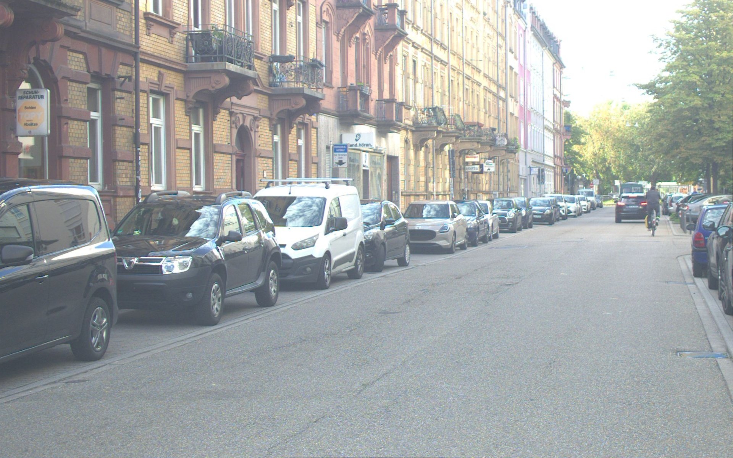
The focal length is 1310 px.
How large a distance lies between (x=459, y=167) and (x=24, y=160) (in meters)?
46.5

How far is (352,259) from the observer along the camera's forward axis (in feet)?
76.4

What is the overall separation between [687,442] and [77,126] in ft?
54.2

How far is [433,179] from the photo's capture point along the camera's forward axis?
58919 millimetres

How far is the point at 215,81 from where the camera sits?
1152 inches

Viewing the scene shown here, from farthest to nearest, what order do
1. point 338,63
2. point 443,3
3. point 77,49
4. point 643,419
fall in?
1. point 443,3
2. point 338,63
3. point 77,49
4. point 643,419

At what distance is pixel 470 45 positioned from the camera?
7117 centimetres

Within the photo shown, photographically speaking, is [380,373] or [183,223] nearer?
[380,373]

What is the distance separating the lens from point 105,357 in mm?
13056

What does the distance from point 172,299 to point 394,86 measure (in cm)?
3524

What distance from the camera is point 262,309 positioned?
1881 cm

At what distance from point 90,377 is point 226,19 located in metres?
20.2

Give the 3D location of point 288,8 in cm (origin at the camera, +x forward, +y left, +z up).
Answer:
(3704, 213, 609)

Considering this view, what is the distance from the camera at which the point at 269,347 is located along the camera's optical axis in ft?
46.6

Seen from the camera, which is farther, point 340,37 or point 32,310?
point 340,37

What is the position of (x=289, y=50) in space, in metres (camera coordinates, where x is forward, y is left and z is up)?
(37.16, 2.12, 4.92)

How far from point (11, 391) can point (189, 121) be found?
1793 cm

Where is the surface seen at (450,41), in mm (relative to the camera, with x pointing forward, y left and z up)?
(62890, -4137, 8741)

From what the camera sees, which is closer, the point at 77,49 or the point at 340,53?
the point at 77,49

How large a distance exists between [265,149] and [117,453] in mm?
26238

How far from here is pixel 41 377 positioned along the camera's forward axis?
39.9 ft

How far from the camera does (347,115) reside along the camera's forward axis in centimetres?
4298

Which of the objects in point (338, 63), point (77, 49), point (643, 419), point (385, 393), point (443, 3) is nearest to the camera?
point (643, 419)
